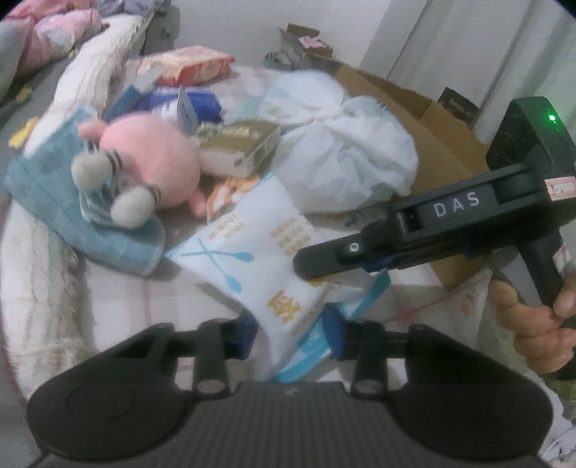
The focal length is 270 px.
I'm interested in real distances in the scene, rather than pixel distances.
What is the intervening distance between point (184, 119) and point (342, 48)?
1836 millimetres

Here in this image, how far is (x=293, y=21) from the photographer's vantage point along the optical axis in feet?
4.887

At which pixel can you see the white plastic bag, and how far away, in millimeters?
[342, 144], 254 millimeters

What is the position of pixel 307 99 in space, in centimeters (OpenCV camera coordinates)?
(1.8, -16.7, 27.4)

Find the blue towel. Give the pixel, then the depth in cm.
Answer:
[72, 216], 14.1 cm

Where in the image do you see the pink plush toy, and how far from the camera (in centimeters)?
(151,162), 17.8 centimeters

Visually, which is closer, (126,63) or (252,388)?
(252,388)

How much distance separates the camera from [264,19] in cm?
141.4

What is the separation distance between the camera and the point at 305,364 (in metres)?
0.153

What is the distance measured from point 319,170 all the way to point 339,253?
12.9cm

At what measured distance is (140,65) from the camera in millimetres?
359

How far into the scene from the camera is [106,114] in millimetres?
252

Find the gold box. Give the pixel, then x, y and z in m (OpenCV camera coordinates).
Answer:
(241, 148), at (-0.043, -0.085, 0.218)

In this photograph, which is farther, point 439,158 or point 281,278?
point 439,158

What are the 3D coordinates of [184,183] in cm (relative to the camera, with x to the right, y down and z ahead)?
(-8.8, -5.2, 20.7)

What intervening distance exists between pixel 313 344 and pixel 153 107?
0.319 meters

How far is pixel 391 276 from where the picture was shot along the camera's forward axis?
0.914ft

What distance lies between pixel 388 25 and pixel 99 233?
1.890m

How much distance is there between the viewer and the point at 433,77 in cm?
126.6

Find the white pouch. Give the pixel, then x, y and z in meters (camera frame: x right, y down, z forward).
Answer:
(252, 259), at (-0.022, 0.008, 0.151)

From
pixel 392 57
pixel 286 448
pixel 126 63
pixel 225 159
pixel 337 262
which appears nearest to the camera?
pixel 286 448

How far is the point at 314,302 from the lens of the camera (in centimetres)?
15.6
